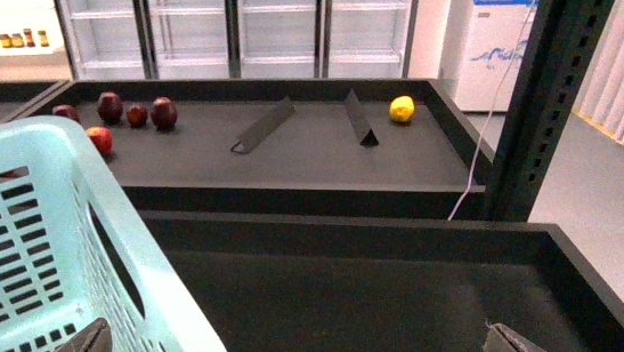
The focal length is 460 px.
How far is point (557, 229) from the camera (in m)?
0.715
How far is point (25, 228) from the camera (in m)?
0.375
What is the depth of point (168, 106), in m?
1.257
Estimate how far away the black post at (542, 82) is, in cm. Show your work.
Physical size: about 8.3 cm
Endpoints: (519, 73), (575, 96)
Size in the image = sqrt((575 - 519)^2 + (96 - 73)^2) = 61 px
Depth = focal length * physical size / size in the image = 460 * 8.3 / 61 = 62.6 cm
